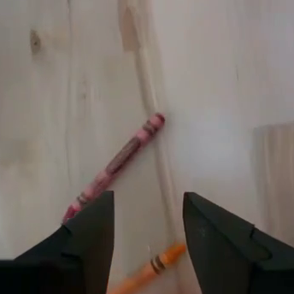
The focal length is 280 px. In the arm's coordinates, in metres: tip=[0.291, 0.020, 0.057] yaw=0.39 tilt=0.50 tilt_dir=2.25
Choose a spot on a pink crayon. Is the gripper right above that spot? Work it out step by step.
Pink crayon: at (114, 166)
Where the gripper would land: (157, 199)
Offset right in the picture ≈ -0.026 m
Offset up in the picture ≈ 0.020 m
Picture right, in the arm's axes = (cos(yaw), sin(yaw)) = (cos(0.39), sin(0.39)) = (0.925, 0.380)
Picture up, in the arm's axes = (-sin(yaw), cos(yaw)) = (-0.380, 0.925)
Move = offset right · picture right + offset up · picture up = -0.026 · (0.925, 0.380) + 0.020 · (-0.380, 0.925) = (-0.032, 0.009) m
Goal = tip + move = (0.291, 0.020) + (-0.032, 0.009) = (0.259, 0.029) m
Distance to move = √((-0.032)² + 0.009²) = 0.033 m
Lined up (within 0.02 m)? 0.033 ≥ 0.02, so no
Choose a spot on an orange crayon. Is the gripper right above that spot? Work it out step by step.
Orange crayon: at (146, 273)
Where the gripper would land: (157, 199)
Offset right in the picture ≈ -0.007 m
Offset up in the picture ≈ -0.045 m
Picture right, in the arm's axes = (cos(yaw), sin(yaw)) = (cos(0.39), sin(0.39)) = (0.925, 0.380)
Picture up, in the arm's axes = (-sin(yaw), cos(yaw)) = (-0.380, 0.925)
Move = offset right · picture right + offset up · picture up = -0.007 · (0.925, 0.380) + (-0.045) · (-0.380, 0.925) = (0.011, -0.044) m
Goal = tip + move = (0.291, 0.020) + (0.011, -0.044) = (0.302, -0.024) m
Distance to move = √(0.011² + (-0.044)²) = 0.045 m
Lined up (within 0.02 m)? 0.045 ≥ 0.02, so no
